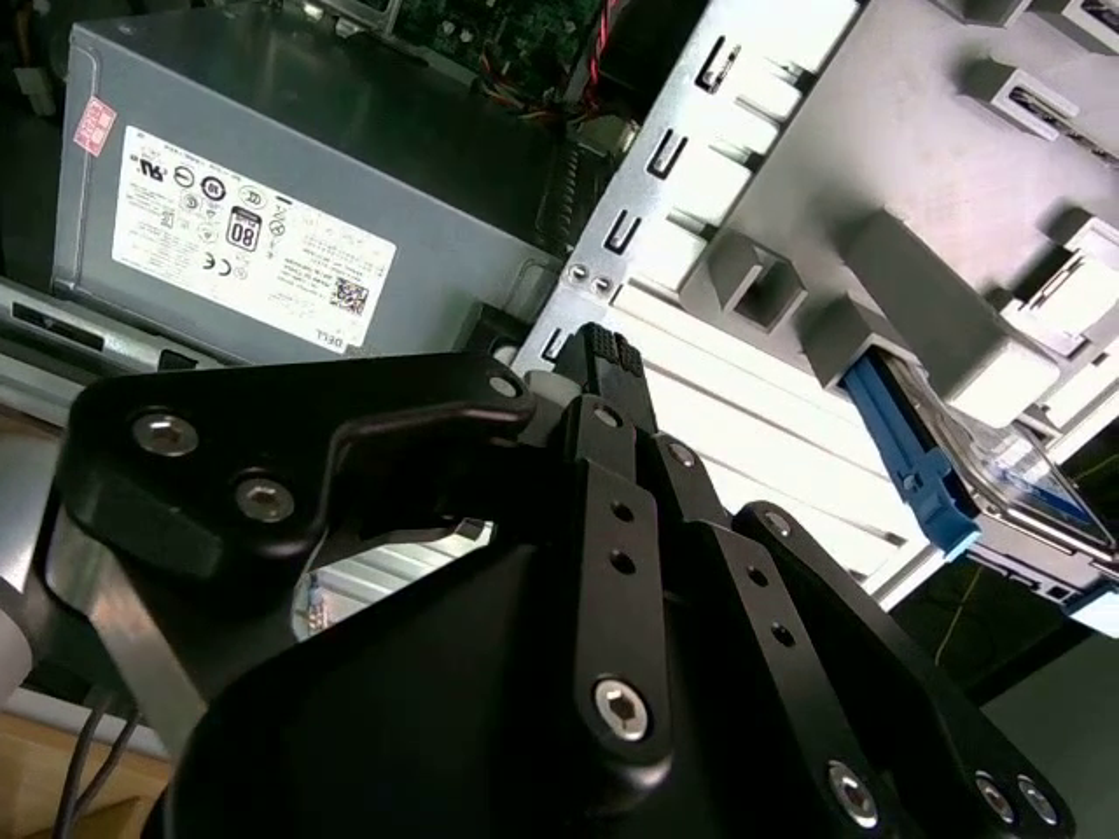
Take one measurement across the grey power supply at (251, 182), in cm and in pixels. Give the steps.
Actual span ≈ 13.9 cm
Endpoints: (64, 169), (546, 203)
Span in the image = √((546 - 64)² + (203 - 169)²) = 483 px
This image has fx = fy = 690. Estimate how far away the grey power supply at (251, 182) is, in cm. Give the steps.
Distance from the camera = focal length × actual span / span in the image = 690 × 13.9 / 483 = 19.9 cm
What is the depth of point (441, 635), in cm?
7.3
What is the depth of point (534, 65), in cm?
29.6
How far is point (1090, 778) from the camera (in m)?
1.56
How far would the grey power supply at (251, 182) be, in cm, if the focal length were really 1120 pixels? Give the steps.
Distance from the camera = focal length × actual span / span in the image = 1120 × 13.9 / 483 = 32.2 cm
